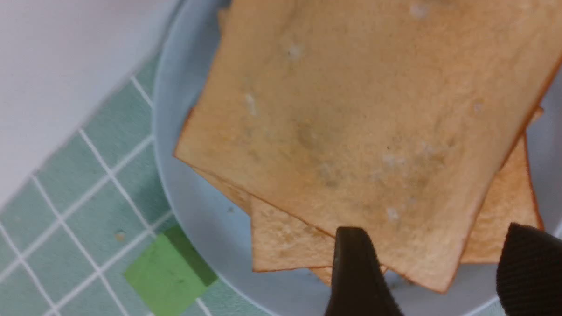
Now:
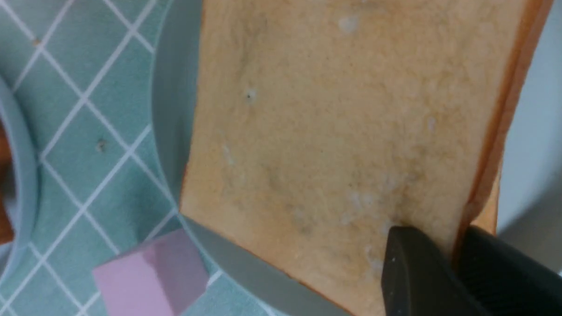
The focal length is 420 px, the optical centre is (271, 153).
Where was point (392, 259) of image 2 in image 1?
on the gripper
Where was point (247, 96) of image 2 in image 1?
moved
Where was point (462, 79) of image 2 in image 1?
moved
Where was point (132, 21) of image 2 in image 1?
out of view
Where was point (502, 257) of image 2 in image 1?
on the gripper
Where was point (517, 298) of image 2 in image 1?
on the gripper
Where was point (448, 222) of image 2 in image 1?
moved
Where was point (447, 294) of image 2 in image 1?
on the gripper
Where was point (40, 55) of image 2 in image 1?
out of view
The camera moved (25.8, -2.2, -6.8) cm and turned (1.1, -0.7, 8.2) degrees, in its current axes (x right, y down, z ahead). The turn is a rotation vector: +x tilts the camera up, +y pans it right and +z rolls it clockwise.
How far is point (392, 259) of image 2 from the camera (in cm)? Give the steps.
Same point in image 1: it moves with the camera, so can't triangulate
Estimated depth: about 10.6 cm
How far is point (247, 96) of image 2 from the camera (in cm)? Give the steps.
Same point in image 1: it moved, so can't triangulate
Estimated depth: about 14.6 cm
